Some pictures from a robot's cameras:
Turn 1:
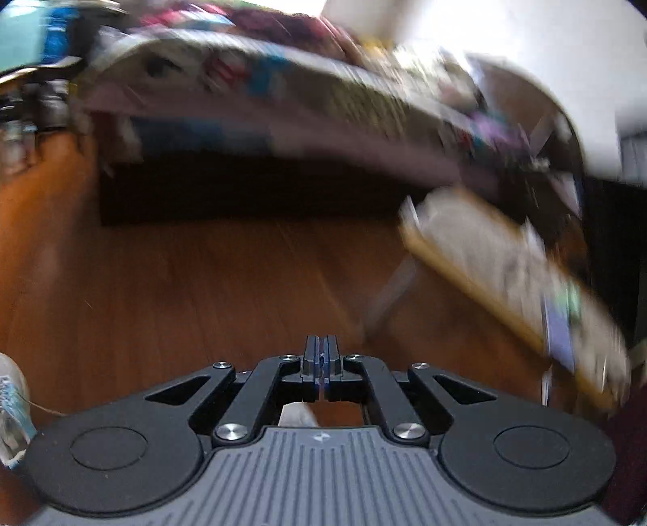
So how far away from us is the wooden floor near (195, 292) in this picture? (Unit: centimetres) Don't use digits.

sixty-five centimetres

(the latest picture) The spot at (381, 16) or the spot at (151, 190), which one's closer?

the spot at (151, 190)

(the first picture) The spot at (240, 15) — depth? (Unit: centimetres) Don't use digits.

ninety-one centimetres

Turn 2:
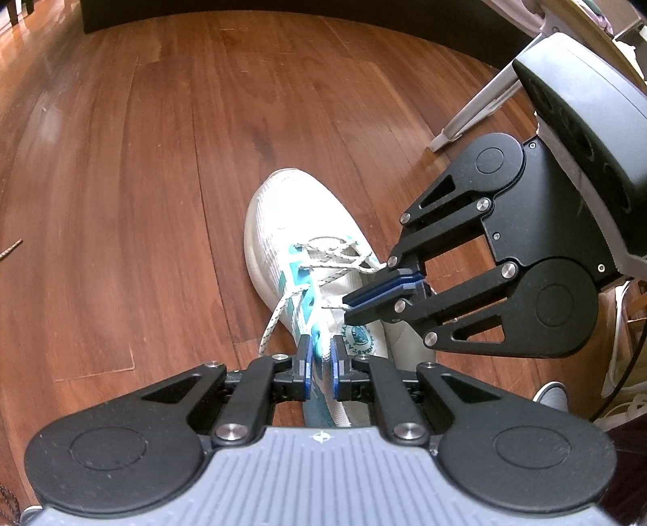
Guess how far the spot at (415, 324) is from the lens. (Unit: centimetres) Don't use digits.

fifteen centimetres

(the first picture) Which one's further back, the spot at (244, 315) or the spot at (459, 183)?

the spot at (459, 183)

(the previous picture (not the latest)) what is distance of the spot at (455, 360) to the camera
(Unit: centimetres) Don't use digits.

seventy-five centimetres

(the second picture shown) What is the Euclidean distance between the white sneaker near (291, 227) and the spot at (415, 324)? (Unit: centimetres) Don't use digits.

twelve centimetres

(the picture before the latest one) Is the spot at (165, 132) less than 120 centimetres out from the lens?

yes

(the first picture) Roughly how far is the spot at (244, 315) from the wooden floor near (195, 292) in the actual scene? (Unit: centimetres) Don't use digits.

thirteen centimetres

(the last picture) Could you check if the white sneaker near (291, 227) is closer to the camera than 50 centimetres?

yes

